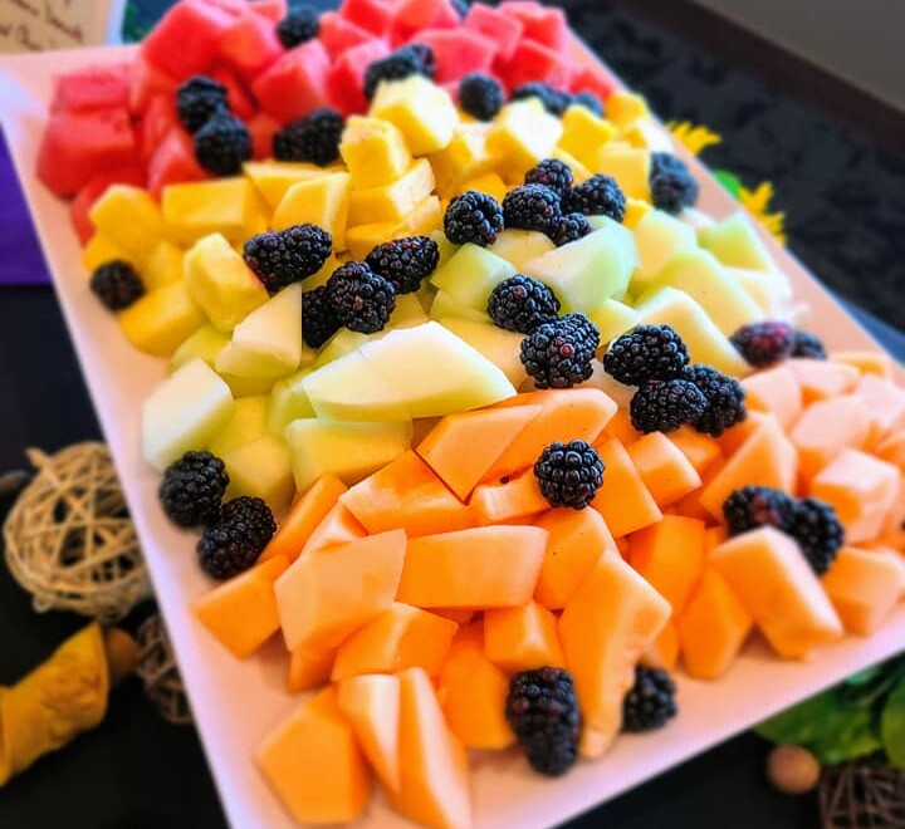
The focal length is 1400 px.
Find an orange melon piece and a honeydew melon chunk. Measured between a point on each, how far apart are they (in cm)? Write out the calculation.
Orange melon piece: at (608, 643), depth ≈ 36.2 cm
Honeydew melon chunk: at (343, 449), depth ≈ 39.1 cm
Gap across the image ≈ 8.6 cm
Depth gap = 39.1 − 36.2 = 2.9 cm
Straight-line distance = √(gap across the image² + depth gap²) = √(8.6² + 2.9²) = 9.1 cm
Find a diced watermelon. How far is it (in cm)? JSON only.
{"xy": [294, 83], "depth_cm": 48.5}
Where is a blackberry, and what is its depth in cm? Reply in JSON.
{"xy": [544, 719], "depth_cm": 35.1}
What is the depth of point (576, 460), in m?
0.37
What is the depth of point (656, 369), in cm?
39.7
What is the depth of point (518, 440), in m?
0.39
